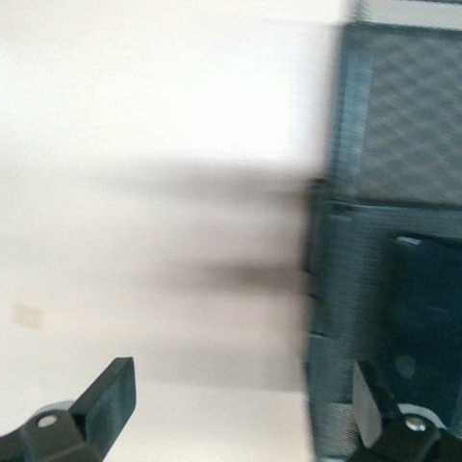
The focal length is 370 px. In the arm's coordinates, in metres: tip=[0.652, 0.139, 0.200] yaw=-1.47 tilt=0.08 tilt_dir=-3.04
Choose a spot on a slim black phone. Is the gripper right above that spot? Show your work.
Slim black phone: pixel (440, 322)
Where the gripper would land: (258, 252)
Offset right in the picture ≈ 0.120 m
Offset up in the picture ≈ -0.016 m
Picture right, in the arm's axes = (cos(yaw), sin(yaw)) = (cos(-1.47), sin(-1.47)) = (0.101, -0.995)
Picture up, in the arm's axes = (-sin(yaw), cos(yaw)) = (0.995, 0.101)
Move = offset right * picture right + offset up * picture up = 0.120 * (0.101, -0.995) + (-0.016) * (0.995, 0.101) = (-0.004, -0.121) m
New position = tip + move = (0.652, 0.139) + (-0.004, -0.121) = (0.648, 0.018) m
Length of the move = sqrt((-0.004)^2 + (-0.121)^2) = 0.121 m
Lined up (within 0.02 m)? 0.121 >= 0.02, so no
